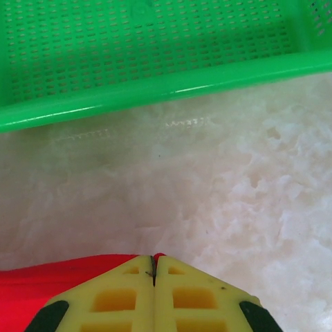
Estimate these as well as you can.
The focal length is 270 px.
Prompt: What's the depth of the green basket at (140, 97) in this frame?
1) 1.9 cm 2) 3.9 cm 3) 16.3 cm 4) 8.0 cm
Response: 3

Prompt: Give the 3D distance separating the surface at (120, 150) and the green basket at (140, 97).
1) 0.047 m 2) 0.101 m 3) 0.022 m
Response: 2

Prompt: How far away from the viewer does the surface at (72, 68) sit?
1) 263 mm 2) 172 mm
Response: 1

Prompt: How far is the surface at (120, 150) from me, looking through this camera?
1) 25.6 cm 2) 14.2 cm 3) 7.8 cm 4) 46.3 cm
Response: 1

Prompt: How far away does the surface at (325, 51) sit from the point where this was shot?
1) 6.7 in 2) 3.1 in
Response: 1

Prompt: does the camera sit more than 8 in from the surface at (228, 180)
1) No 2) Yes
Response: 2

